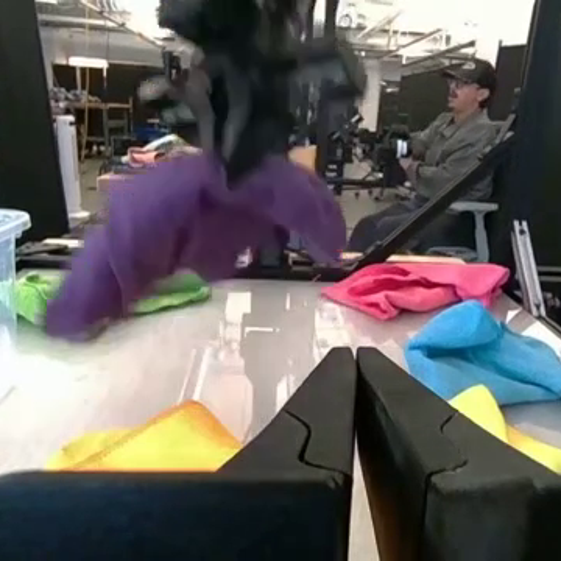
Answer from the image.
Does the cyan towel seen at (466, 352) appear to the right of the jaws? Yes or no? Yes
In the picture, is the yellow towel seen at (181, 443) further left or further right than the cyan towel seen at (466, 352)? Left
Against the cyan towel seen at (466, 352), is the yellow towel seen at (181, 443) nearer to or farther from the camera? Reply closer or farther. Closer
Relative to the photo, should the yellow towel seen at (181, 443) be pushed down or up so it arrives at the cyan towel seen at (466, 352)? Up
